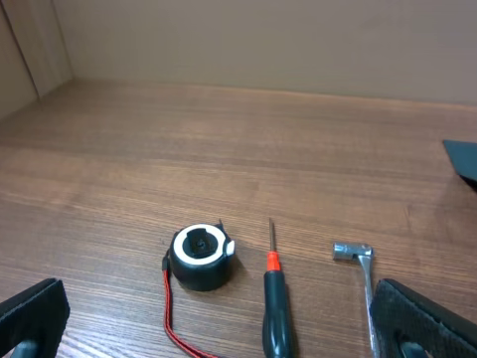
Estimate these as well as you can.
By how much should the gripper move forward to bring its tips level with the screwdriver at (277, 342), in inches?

3.0 inches

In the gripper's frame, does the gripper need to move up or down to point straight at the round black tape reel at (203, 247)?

down

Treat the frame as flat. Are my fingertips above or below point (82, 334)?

above

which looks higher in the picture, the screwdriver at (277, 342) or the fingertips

the fingertips

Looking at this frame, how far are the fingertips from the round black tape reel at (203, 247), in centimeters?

18.0 centimeters

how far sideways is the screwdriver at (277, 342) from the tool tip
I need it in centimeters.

3.8 centimeters to the right

